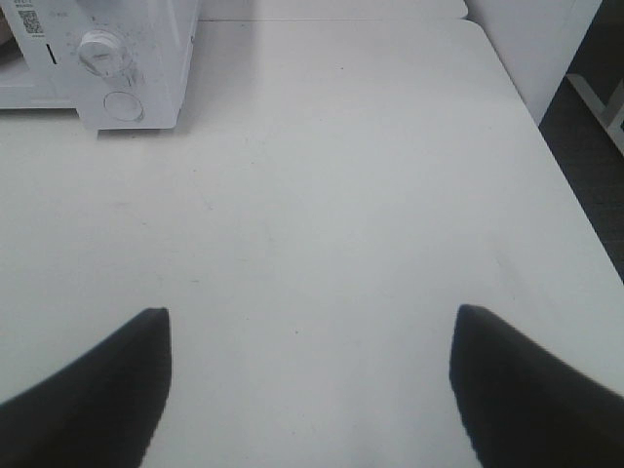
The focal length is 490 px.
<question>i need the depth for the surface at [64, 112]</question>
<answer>approximately 544mm</answer>
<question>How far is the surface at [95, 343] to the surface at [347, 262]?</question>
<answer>approximately 210mm</answer>
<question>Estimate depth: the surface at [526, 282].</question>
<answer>approximately 418mm</answer>
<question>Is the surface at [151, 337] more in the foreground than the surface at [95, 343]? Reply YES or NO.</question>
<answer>YES</answer>
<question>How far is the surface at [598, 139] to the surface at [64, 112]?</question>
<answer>approximately 1677mm</answer>
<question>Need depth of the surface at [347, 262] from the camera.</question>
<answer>approximately 425mm</answer>
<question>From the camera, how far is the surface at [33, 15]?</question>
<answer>approximately 407mm</answer>
